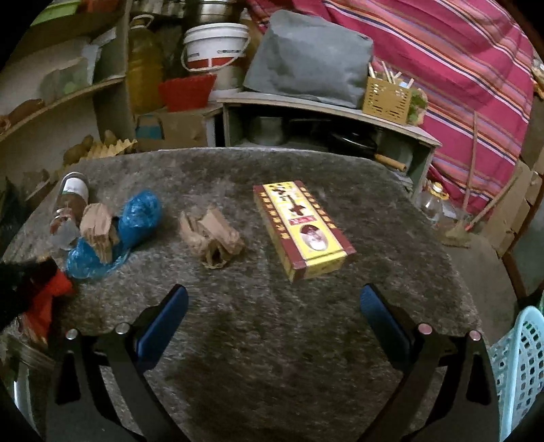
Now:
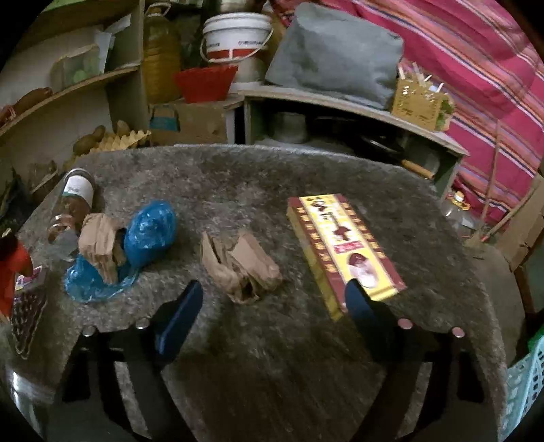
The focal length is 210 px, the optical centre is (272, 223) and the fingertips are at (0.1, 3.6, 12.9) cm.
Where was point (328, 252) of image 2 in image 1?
[283, 224]
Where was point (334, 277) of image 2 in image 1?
[287, 243]
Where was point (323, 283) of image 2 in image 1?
[280, 249]
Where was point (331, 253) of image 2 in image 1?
[286, 225]
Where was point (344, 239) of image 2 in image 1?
[298, 214]
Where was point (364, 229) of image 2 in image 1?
[318, 207]
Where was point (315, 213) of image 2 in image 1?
[275, 196]
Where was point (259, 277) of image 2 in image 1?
[223, 241]
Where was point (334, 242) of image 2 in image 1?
[289, 217]
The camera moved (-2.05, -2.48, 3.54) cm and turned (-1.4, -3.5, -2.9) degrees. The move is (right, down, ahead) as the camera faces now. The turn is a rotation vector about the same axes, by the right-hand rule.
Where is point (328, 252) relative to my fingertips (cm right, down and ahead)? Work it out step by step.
Same point in image 1: (283, 224)
Lens distortion: small
With the camera's turn undone = (283, 224) rotated by (1.4, 3.5, 2.9) degrees = (296, 220)
Disparity in x = 296 - 328 = -32 px
Pixels from centre = 296 - 272 = 24 px
Depth = (focal length × move right - pixels from centre × move ahead) / disparity = (210 × (-2.05) - 24 × 3.54) / (-32) = (-430.5 - 84.96) / (-32) = -515.46 / (-32) = 16.1 cm
Right of the camera = (x - centre x) × depth / focal length = (328 - 272) × 16.1 / 210 = 4.3 cm
Down from the camera = (y - centre y) × depth / focal length = (252 - 223) × 16.1 / 210 = 2.2 cm
From the fingertips = (right, down, depth) - fingertips = (4.3, 2.2, 16.1) - (0.1, 3.6, 12.9) = (4.2, -1.4, 3.2) cm
Would closing now pinch that exact spot? no
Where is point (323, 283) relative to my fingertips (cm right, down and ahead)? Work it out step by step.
Same point in image 1: (280, 249)
Lens distortion: too large to triangulate
Estimated depth ≈ 14.6 cm
Right of the camera ≈ 3.7 cm
Down from the camera ≈ 4.4 cm
From the fingertips = (right, down, depth) - fingertips = (3.7, 4.4, 14.6) - (0.1, 3.6, 12.9) = (3.6, 0.8, 1.7) cm
Would closing now pinch that exact spot? maybe
